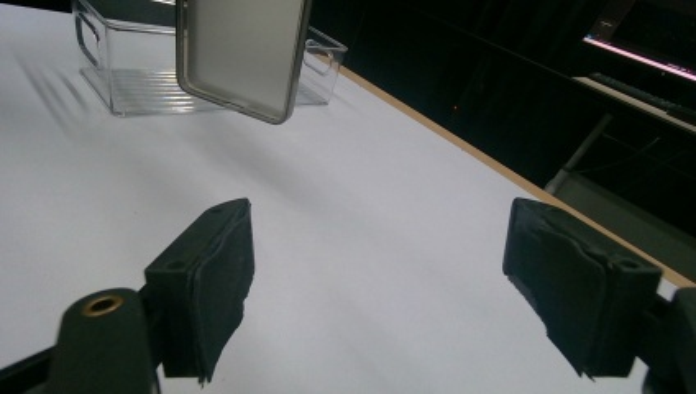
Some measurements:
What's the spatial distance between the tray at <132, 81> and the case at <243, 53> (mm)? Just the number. 144
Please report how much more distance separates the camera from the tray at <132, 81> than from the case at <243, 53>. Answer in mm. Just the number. 82
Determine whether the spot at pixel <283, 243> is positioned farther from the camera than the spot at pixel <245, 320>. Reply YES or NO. YES
